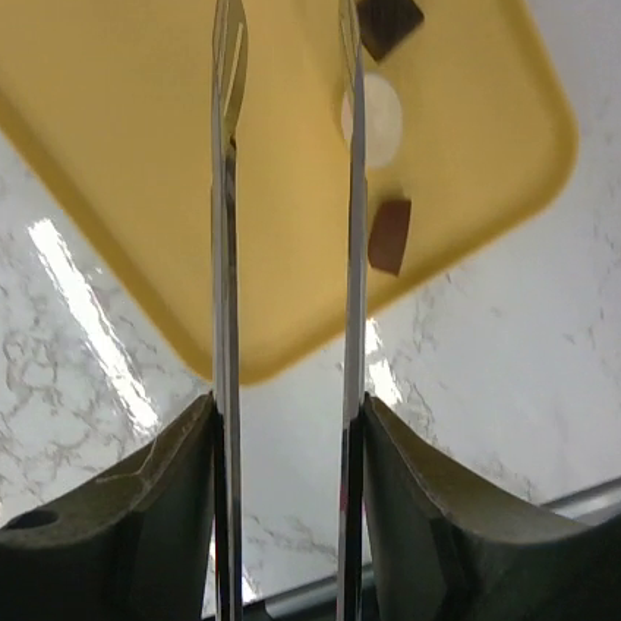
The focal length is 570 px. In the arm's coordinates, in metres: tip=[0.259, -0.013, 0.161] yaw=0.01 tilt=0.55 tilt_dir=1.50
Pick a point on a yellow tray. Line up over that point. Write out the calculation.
Yellow tray: at (87, 66)
Going straight down, the gripper lands at: (274, 277)
Offset right in the image ≈ -0.082 m
Offset up in the image ≈ 0.099 m
Image right, in the arm's axes = (cos(yaw), sin(yaw)) = (cos(0.01), sin(0.01)) = (1.000, 0.010)
Image up, in the arm's axes = (-sin(yaw), cos(yaw)) = (-0.010, 1.000)
Move = offset right × image right + offset up × image up = -0.082 × (1.000, 0.010) + 0.099 × (-0.010, 1.000) = (-0.083, 0.098) m
New position = tip + move = (0.259, -0.013) + (-0.083, 0.098) = (0.176, 0.085) m
Distance to move = √((-0.083)² + 0.098²) = 0.128 m
Lined up before moving (within 0.02 m)? 0.128 ≥ 0.02, so no
